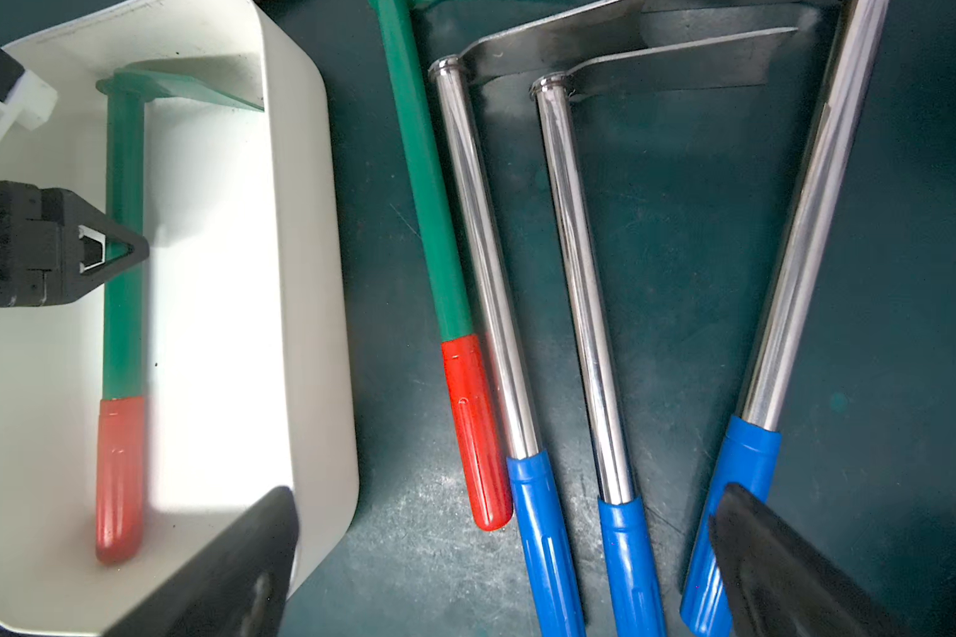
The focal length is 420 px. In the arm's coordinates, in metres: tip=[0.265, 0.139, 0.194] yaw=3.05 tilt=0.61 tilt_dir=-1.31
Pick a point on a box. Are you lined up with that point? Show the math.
Box: at (222, 293)
Where the gripper would land if lowered vertically: (568, 386)
Gap right in the image ≈ -0.269 m
Gap up in the image ≈ 0.058 m
Image right, in the arm's axes = (cos(yaw), sin(yaw)) = (cos(3.05), sin(3.05)) = (-0.996, 0.091)
Image up, in the arm's axes = (-sin(yaw), cos(yaw)) = (-0.091, -0.996)
Move = gap right × image right + gap up × image up = -0.269 × (-0.996, 0.091) + 0.058 × (-0.091, -0.996) = (0.263, -0.082) m
Goal = tip + move = (0.265, 0.139) + (0.263, -0.082) = (0.528, 0.057) m
Distance to move = √(0.263² + (-0.082)²) = 0.275 m
Lined up (within 0.02 m)? 0.275 ≥ 0.02, so no
